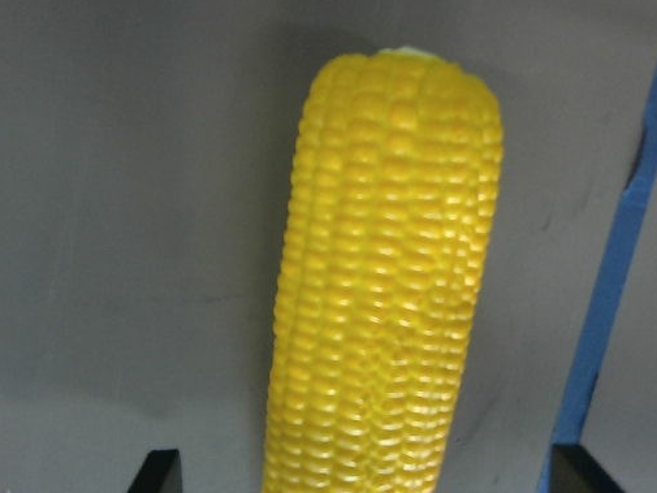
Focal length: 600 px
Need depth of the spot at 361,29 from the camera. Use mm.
170 mm
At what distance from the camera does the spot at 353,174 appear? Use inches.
5.3 in
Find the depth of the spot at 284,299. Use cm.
14.8 cm
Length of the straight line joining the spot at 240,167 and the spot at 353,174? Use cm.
4.8 cm
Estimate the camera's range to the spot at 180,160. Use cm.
16.8 cm
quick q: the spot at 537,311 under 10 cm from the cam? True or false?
False
